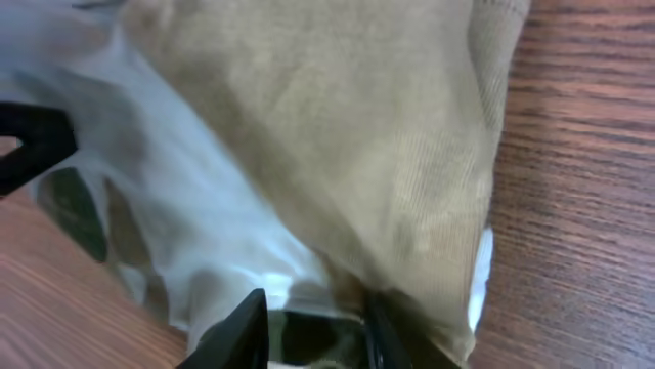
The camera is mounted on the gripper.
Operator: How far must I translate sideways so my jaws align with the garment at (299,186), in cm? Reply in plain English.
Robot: Relative to the jaws, the side-to-side position of the garment at (299,186) is 0.7 cm to the left.
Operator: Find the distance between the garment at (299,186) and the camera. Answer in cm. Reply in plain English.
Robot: In camera coordinates, the garment at (299,186) has a depth of 10.0 cm.
